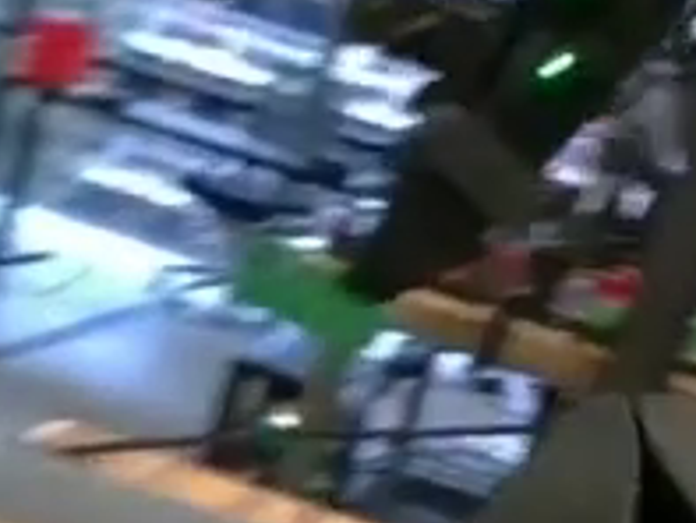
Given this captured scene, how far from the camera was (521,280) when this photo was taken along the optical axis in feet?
6.918

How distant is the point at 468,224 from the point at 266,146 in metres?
4.095

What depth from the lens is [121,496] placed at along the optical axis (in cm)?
64.5

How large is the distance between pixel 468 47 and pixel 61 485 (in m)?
0.357

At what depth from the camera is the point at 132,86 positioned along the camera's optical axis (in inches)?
184.82

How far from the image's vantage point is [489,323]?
194.2 cm

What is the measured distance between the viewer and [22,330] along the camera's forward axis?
12.970ft

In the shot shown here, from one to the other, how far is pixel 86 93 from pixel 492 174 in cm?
437.4

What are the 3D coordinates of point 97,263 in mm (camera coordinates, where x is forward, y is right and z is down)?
(4702, -952, 6)

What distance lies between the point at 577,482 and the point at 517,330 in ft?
6.157

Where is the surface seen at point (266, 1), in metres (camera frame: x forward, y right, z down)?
(4.587, -0.297, -1.019)

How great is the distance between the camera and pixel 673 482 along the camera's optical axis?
0.082 m

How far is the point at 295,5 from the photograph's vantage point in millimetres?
4554

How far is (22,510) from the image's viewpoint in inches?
26.48

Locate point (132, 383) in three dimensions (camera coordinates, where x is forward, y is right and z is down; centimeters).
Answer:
(370.8, -64.5, 37.7)

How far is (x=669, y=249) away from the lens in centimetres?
65.6
